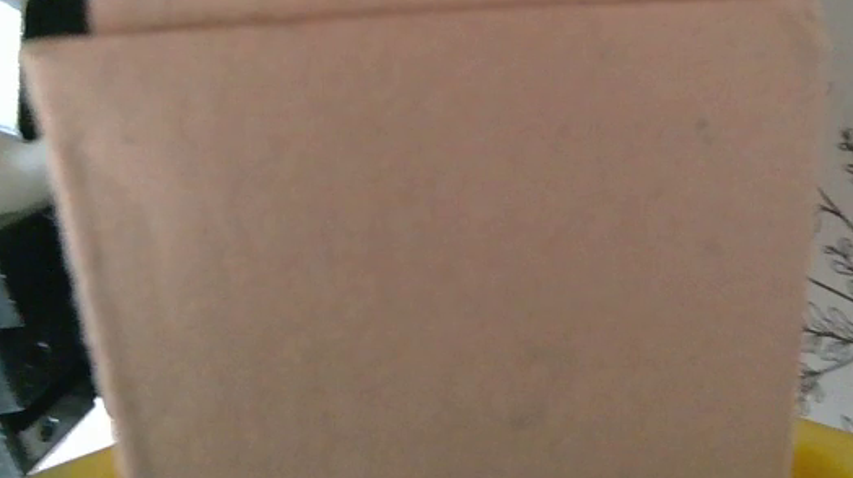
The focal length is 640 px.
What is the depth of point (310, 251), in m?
0.048
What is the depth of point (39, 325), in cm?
16.3
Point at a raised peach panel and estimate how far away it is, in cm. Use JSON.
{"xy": [430, 265], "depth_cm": 4.9}
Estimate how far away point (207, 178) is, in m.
0.046
